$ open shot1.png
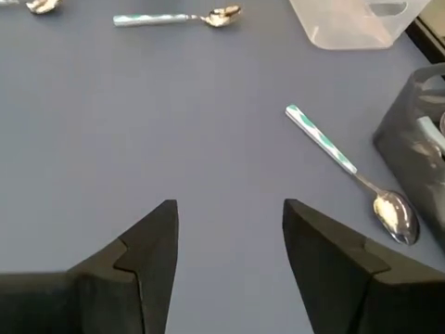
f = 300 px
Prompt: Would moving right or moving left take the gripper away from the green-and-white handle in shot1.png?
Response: Left.

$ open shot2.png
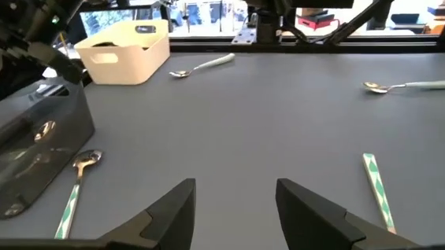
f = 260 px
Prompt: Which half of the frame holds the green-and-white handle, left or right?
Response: Right.

